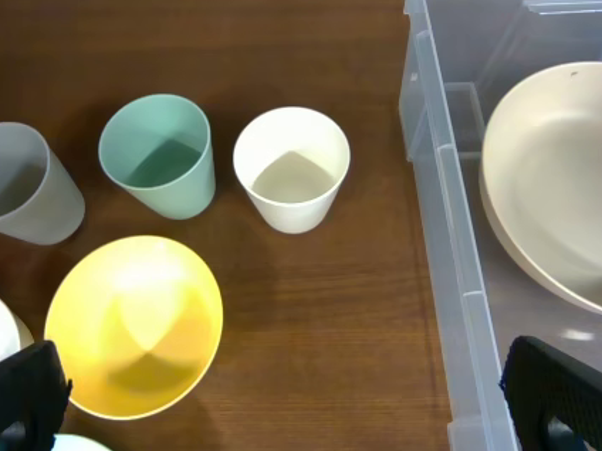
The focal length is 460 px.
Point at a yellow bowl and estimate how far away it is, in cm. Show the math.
Position in the image: (135, 311)
Edges: (104, 245), (169, 404)
Span in pixels = sqrt((169 - 104)^2 + (404 - 245)^2) = 172 px
Physical span: about 11.8 cm
Depth = focal length * physical span / span in pixels = 460 * 11.8 / 172 = 31.6 cm
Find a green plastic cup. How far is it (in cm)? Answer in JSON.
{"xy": [156, 138], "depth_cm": 36.6}
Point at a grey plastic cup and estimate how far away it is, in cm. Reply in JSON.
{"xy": [9, 192], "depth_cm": 35.9}
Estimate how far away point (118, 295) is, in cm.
35.1
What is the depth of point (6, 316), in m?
0.327
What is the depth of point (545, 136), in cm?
37.1
